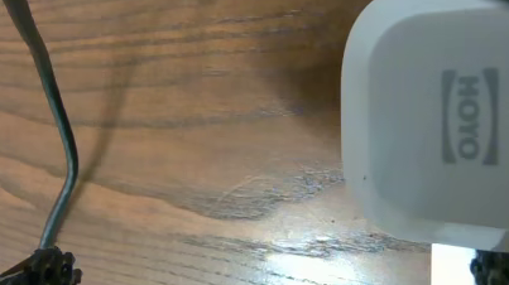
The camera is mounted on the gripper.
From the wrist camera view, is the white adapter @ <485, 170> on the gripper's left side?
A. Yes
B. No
B
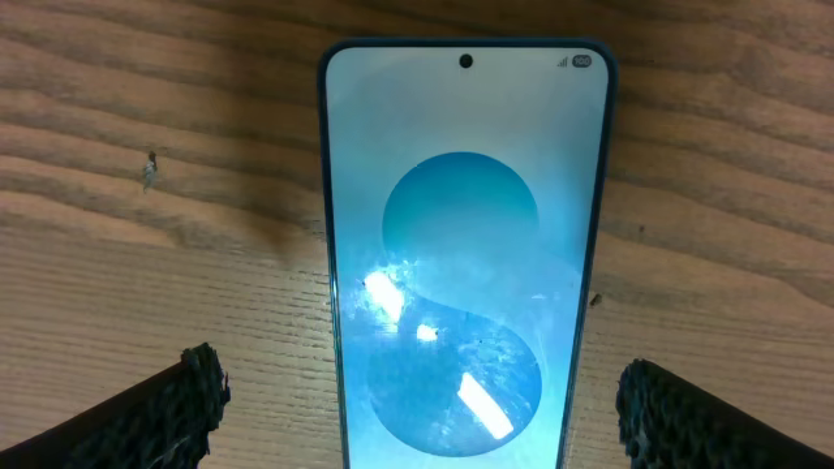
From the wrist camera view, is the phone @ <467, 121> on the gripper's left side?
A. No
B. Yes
A
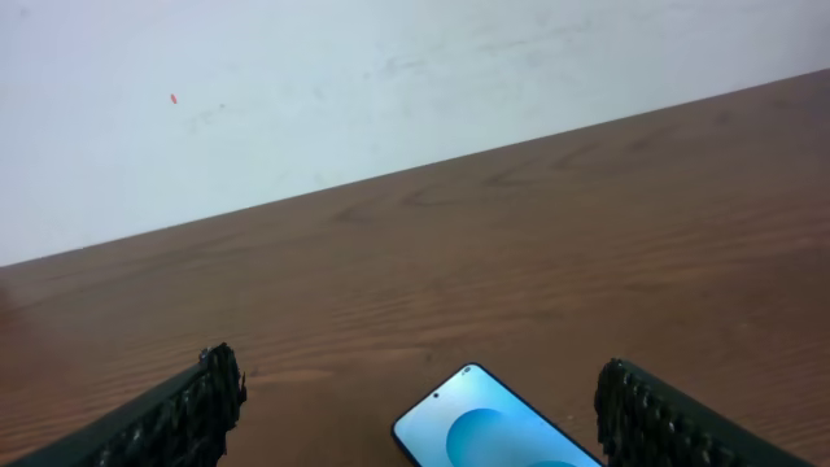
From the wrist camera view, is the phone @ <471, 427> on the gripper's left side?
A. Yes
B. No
B
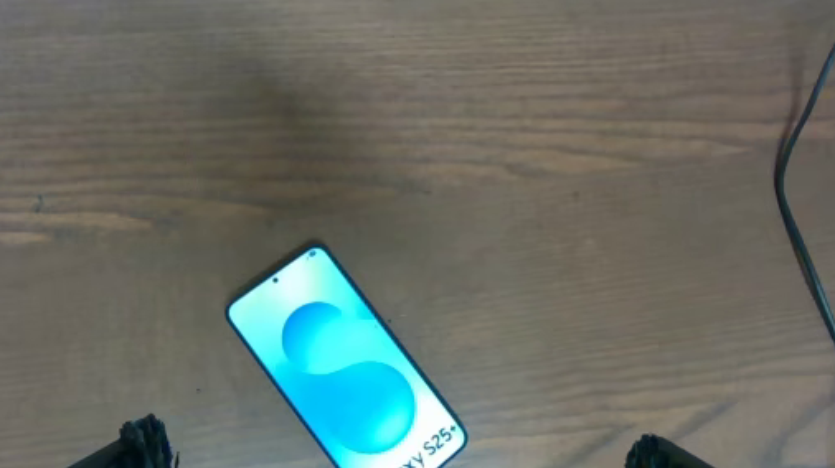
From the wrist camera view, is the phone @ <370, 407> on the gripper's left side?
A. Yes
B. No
A
